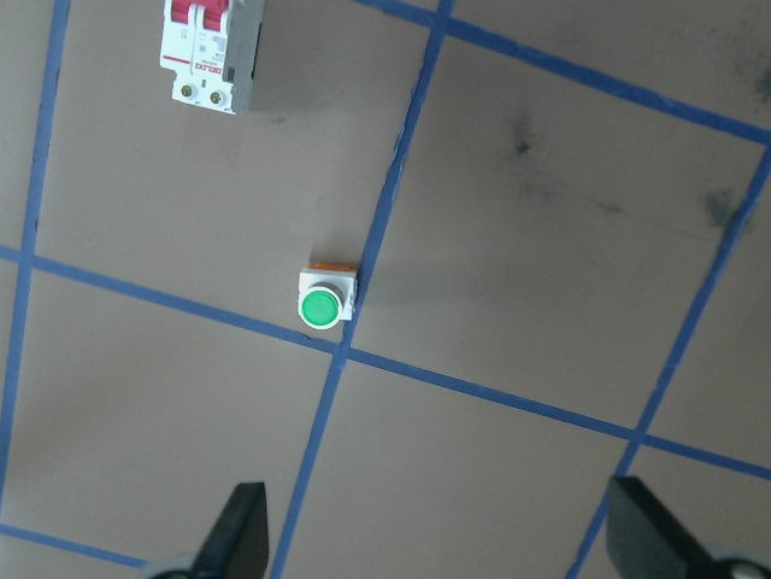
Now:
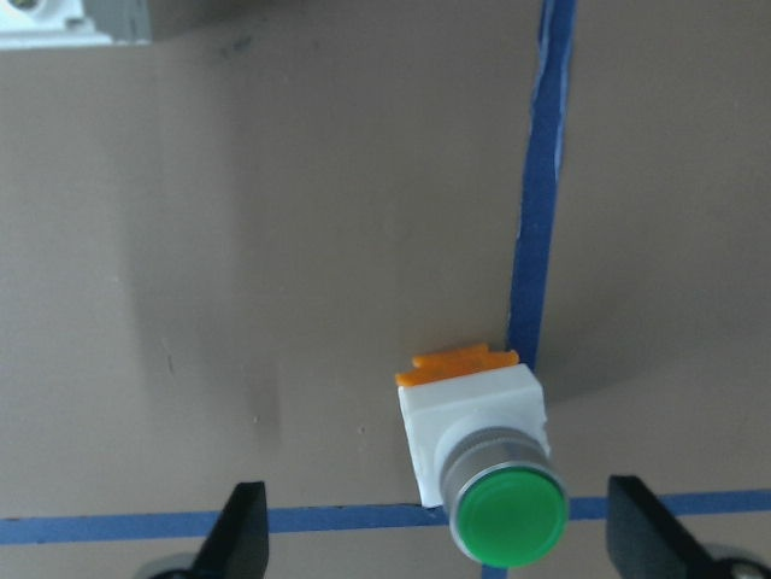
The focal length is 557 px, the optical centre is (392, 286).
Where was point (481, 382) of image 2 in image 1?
[333, 273]
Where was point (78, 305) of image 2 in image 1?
[189, 200]
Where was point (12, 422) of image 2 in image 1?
[146, 240]
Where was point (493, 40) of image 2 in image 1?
[376, 144]
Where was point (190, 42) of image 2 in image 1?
[262, 115]
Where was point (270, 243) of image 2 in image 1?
[270, 197]
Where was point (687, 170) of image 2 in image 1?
[448, 217]
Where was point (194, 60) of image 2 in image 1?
[261, 122]
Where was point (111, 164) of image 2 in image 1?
[219, 150]
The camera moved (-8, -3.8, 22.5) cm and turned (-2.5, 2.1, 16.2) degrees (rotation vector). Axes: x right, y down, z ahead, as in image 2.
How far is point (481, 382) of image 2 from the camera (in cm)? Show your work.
Same point in image 1: (333, 273)
Lens distortion: small
With the camera's turn undone = (333, 273) rotated by (2.5, -2.1, -16.2) degrees = (308, 269)
Shift in x = 308 - 481 = -173 px
Pixels from centre = 308 - 392 = -84 px
Depth = (focal length * move right - pixels from centre * move ahead) / shift = (557 * (-8) - (-84) * 22.5) / (-173) = (-4456 - (-1890)) / (-173) = -2566 / (-173) = 14.8 cm
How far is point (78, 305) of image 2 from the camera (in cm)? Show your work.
Same point in image 1: (189, 200)
Lens distortion: small
With the camera's turn undone = (189, 200) rotated by (2.5, -2.1, -16.2) degrees = (145, 238)
Shift in x = 145 - 78 = 67 px
Pixels from centre = 145 - 392 = -247 px
Depth = (focal length * move right - pixels from centre * move ahead) / shift = (557 * (-8) - (-247) * 22.5) / 67 = (-4456 - (-5557.5)) / 67 = 1101.5 / 67 = 16.4 cm
